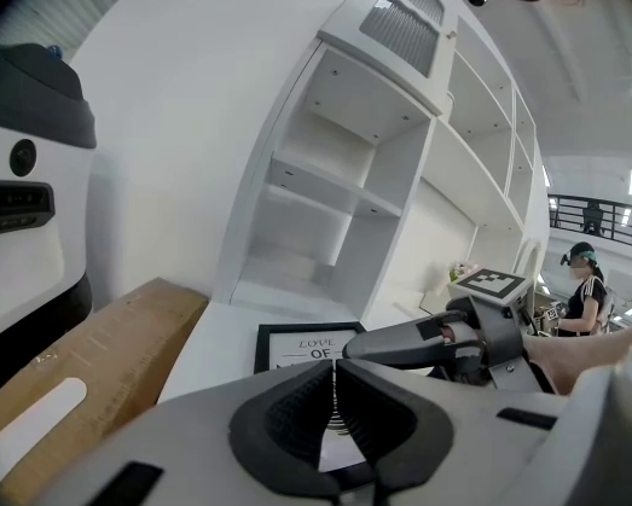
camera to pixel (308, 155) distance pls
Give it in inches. Approximately 20.0 inches.
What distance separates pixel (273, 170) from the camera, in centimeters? Pixel (273, 170) sits about 32.5 centimeters away.
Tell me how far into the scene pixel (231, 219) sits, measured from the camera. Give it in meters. Maybe 0.260 meters.
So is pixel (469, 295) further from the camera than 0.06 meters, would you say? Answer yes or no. yes
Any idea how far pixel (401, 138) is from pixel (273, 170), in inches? It comes to 13.0 inches.
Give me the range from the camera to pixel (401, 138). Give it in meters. Looks like 0.398 meters.
